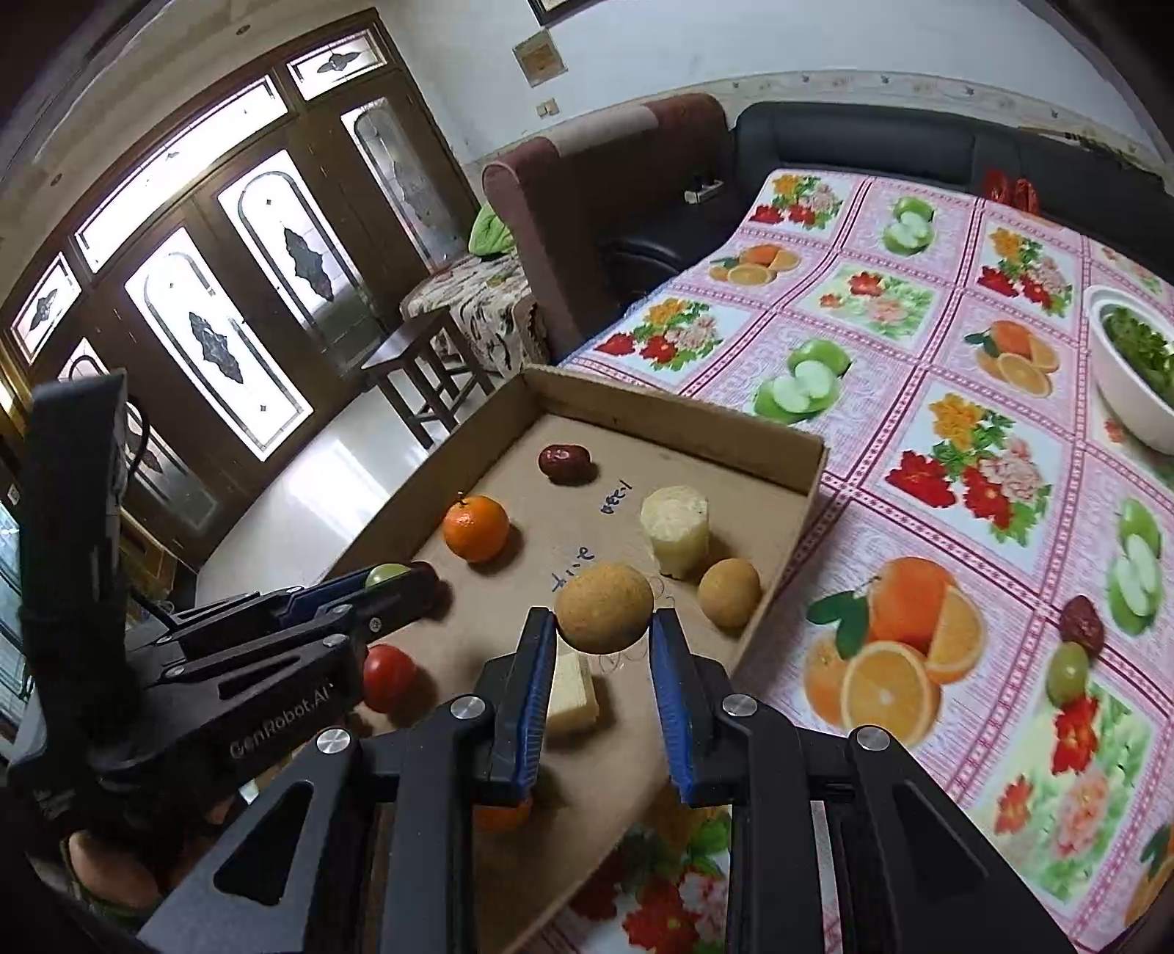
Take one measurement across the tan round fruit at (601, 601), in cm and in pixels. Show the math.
True span ≈ 2.4 cm
Edges: (587, 570), (623, 649)
Span in the image = sqrt((623 - 587)^2 + (649 - 570)^2) = 87 px
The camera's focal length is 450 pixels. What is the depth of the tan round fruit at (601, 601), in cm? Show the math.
Distance = focal length * true span / span in the image = 450 * 2.4 / 87 = 12.4 cm
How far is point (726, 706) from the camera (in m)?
0.076
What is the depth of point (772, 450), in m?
0.206
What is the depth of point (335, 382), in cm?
258.1
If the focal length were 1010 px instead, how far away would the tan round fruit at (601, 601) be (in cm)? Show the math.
Distance = focal length * true span / span in the image = 1010 * 2.4 / 87 = 27.9 cm
